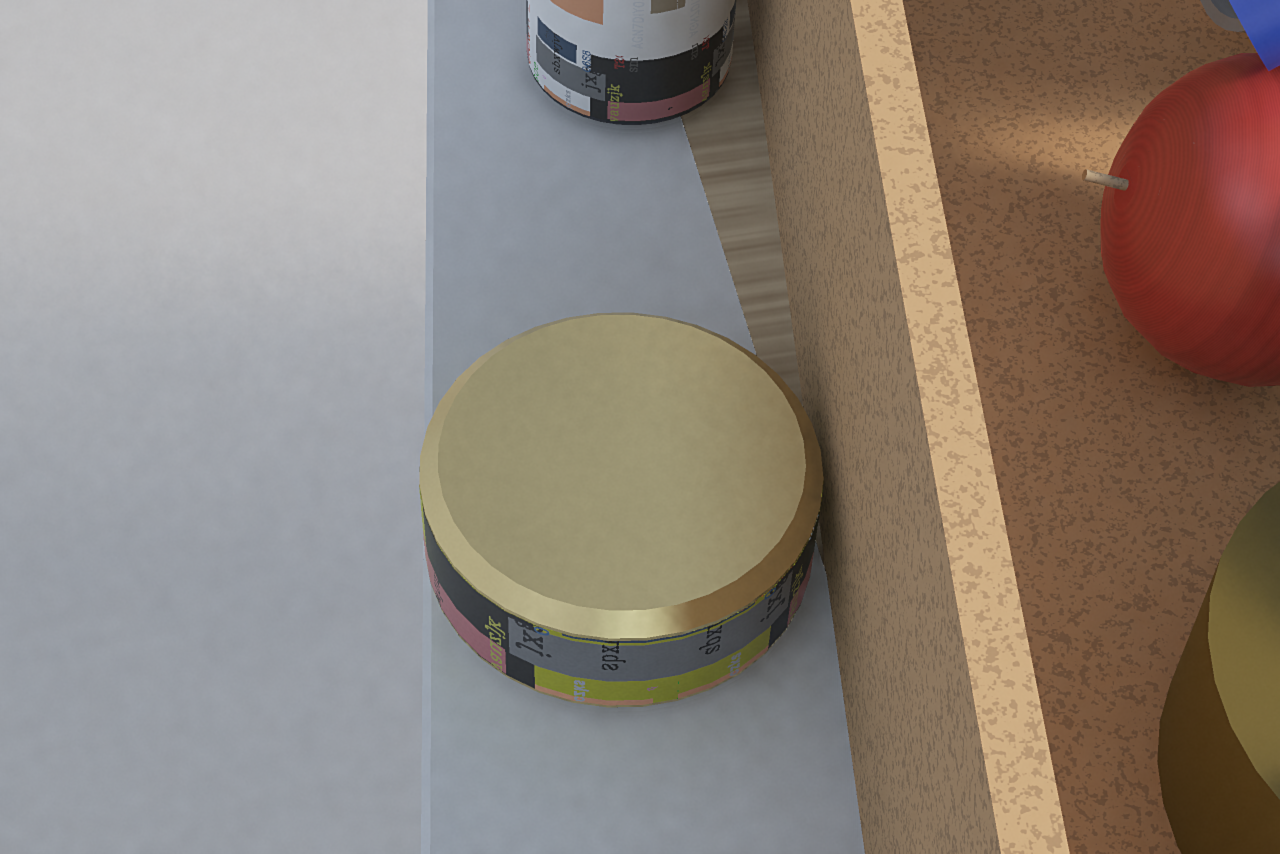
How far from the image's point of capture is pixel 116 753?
1169 millimetres

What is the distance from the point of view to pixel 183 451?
1283 mm

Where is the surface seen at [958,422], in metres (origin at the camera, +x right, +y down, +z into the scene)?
(0.053, -0.001, 0.388)

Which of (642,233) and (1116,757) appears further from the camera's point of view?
(642,233)

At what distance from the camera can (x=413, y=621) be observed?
1220 mm

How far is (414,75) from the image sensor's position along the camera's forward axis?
1464 mm

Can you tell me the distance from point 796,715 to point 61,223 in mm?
983

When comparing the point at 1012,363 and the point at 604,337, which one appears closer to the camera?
the point at 604,337

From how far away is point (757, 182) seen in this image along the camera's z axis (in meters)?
0.58

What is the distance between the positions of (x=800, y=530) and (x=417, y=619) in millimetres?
760

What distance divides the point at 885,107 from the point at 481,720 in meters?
0.15

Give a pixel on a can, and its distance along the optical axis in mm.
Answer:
[620,508], 480 mm

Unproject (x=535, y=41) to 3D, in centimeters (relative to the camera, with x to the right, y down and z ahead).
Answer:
(-2.6, -9.7, 58.7)

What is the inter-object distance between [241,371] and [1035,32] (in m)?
0.78

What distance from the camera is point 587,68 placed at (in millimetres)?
577

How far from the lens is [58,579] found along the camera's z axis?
4.037 ft

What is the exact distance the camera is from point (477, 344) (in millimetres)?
551

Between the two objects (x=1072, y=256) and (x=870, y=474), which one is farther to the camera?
(x=1072, y=256)
